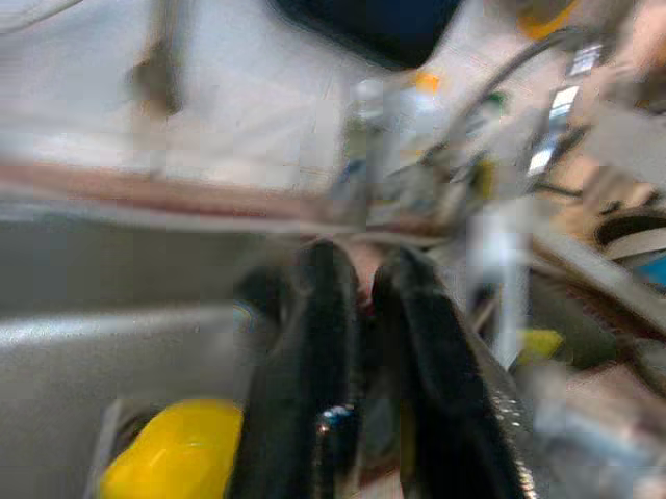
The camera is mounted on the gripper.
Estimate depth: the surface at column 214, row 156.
It's 20.4 inches away.

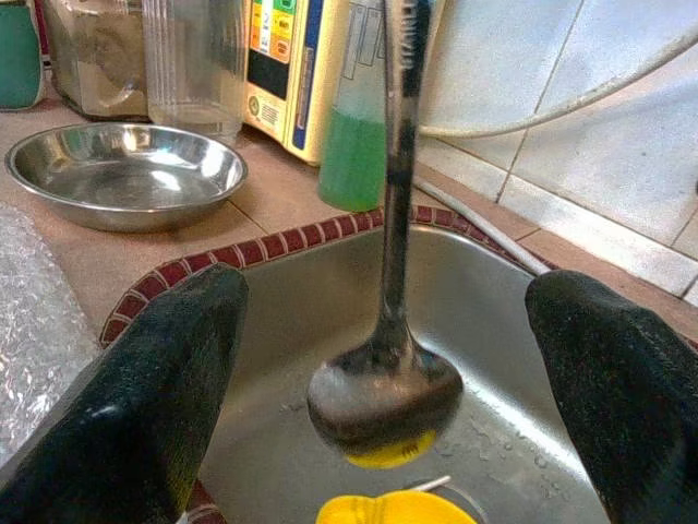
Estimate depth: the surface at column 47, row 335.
It's 7.6 inches away.

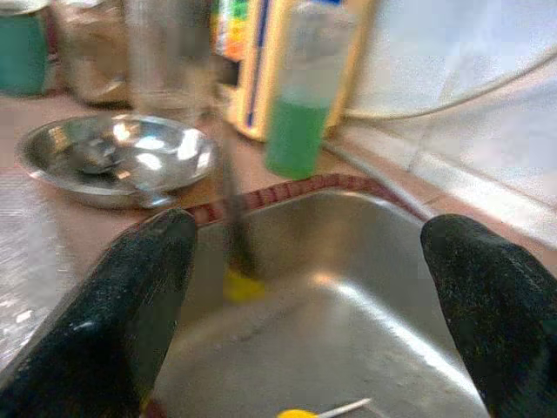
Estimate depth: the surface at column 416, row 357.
It's 15.5 inches away.

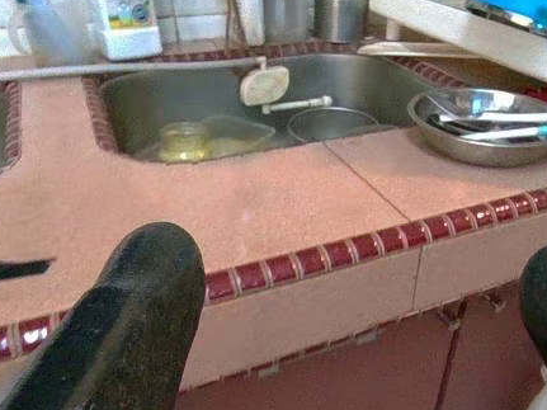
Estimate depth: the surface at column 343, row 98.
It's 30.7 inches away.

